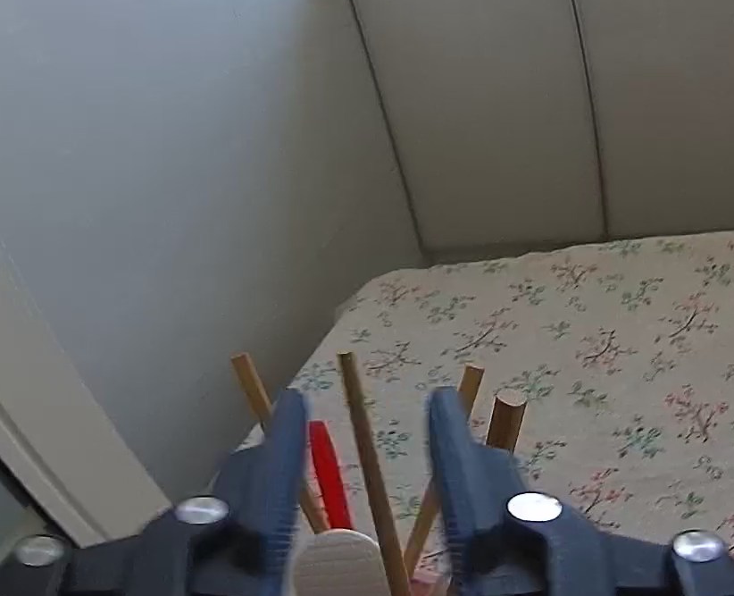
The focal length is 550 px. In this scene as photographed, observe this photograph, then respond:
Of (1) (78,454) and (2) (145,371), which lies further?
(2) (145,371)

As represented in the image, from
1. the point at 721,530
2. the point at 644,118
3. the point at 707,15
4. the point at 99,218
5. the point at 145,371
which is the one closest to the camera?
the point at 721,530

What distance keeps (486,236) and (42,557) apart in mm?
1105

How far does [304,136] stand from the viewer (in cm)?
79.2

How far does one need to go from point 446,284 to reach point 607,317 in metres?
0.19

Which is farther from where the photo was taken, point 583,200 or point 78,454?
point 583,200

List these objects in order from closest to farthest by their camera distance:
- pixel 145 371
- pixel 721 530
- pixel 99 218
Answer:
pixel 721 530 < pixel 99 218 < pixel 145 371

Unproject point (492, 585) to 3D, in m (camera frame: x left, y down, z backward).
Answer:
(-0.018, 0.041, -0.070)

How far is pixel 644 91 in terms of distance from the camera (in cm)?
82.3

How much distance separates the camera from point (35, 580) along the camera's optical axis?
6.1 cm

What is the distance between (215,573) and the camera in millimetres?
72

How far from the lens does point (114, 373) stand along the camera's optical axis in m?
0.48

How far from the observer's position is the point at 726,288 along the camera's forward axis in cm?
44.9

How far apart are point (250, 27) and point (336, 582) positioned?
684 mm

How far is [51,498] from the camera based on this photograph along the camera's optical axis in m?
0.28

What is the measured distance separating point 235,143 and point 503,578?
0.65 meters

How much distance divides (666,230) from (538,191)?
0.27 metres

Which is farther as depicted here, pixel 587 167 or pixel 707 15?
pixel 587 167

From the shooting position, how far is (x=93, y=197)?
463 mm

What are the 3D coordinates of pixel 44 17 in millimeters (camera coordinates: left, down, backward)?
(298, -252, -390)

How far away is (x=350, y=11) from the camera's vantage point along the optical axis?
3.036 feet

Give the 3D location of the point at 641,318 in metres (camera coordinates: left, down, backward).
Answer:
(-0.254, 0.022, -0.463)

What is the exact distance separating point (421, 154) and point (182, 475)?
0.77 metres
